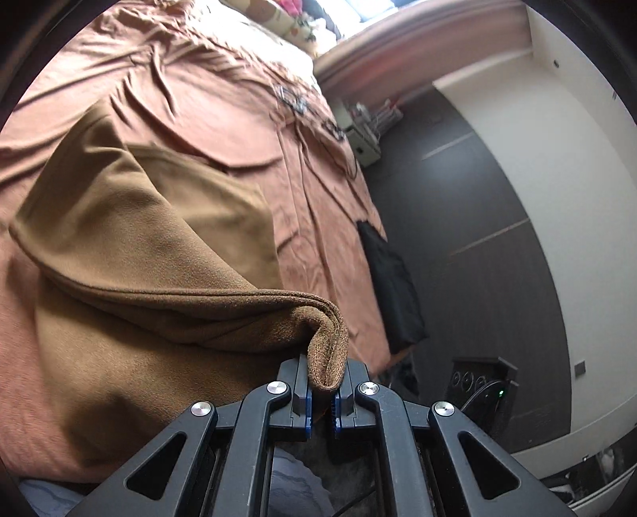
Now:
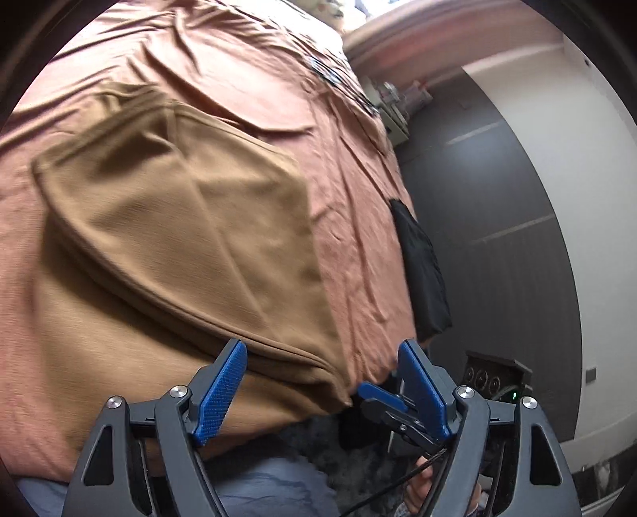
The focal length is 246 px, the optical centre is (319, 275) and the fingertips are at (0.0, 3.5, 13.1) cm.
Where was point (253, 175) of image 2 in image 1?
[222, 210]
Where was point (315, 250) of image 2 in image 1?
[280, 275]
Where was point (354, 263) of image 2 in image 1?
[320, 284]
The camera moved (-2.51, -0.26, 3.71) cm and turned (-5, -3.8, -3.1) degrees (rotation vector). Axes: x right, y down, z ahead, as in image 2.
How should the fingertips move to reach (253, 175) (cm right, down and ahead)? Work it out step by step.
Match in image 1: (222, 210)
Lens distortion: too large to triangulate
Depth by eye ≈ 25.2 cm
Right of the camera ≈ -7.4 cm
Down from the camera ≈ -11.2 cm
Offset = (right, down, depth) − fingertips = (-7.4, -11.2, 25.2) − (0.0, 3.5, 13.1) = (-7.4, -14.7, 12.1) cm
Between the fingers? no
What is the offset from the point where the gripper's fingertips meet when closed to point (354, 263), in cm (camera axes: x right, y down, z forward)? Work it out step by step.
Match in image 1: (320, 284)
Lens distortion: small
Corrected for the turn = (320, 284) rotated by (5, 3.8, 3.1) degrees = (336, 263)
Parallax in x = 336 − 354 = -18 px
Pixels from centre = 336 − 319 = 17 px
Depth = (focal length × move right − pixels from centre × move ahead) ÷ parallax = (246 × (-2.51) − 17 × 3.71) ÷ (-18) = (-617.46 − 63.07) ÷ (-18) = -680.53 ÷ (-18) = 37.8 cm
Right of the camera = (x − centre x) × depth ÷ focal length = (354 − 319) × 37.8 ÷ 246 = 5.4 cm
Down from the camera = (y − centre y) × depth ÷ focal length = (263 − 275) × 37.8 ÷ 246 = -1.8 cm
Offset = (right, down, depth) − fingertips = (5.4, -1.8, 37.8) − (0.0, 3.5, 13.1) = (5.4, -5.3, 24.7) cm
Between the fingers? no
